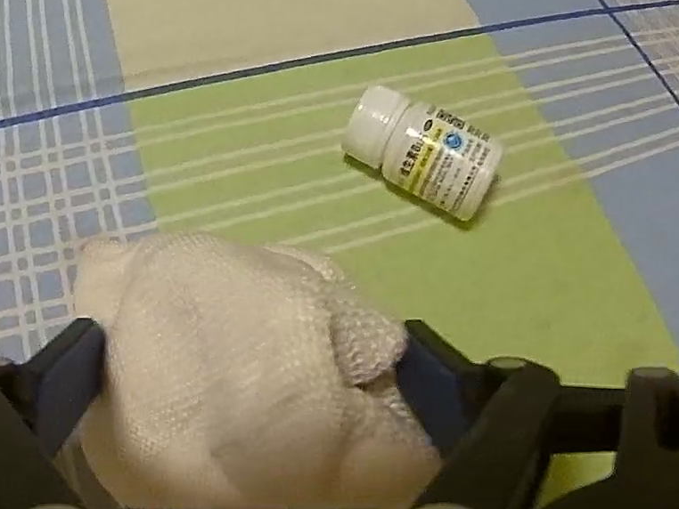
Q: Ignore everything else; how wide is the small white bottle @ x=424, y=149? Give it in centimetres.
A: ~3 centimetres
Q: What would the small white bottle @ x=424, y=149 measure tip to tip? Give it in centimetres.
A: ~5 centimetres
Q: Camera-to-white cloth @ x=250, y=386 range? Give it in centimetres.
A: ~12 centimetres
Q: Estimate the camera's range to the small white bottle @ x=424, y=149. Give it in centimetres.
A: ~19 centimetres
